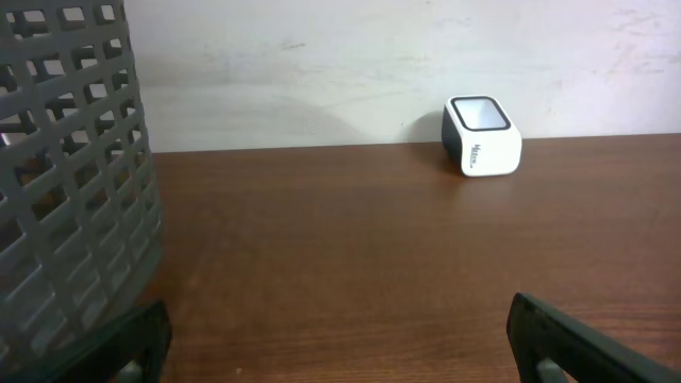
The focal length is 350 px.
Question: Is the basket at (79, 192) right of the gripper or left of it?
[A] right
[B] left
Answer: [B]

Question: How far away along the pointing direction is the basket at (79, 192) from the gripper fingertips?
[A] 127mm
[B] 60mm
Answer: [A]

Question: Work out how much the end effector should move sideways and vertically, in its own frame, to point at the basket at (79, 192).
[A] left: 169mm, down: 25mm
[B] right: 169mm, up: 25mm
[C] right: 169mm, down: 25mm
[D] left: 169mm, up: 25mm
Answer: [A]

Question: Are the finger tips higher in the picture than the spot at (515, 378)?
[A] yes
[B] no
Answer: [A]

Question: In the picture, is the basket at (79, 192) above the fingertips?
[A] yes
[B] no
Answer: [A]

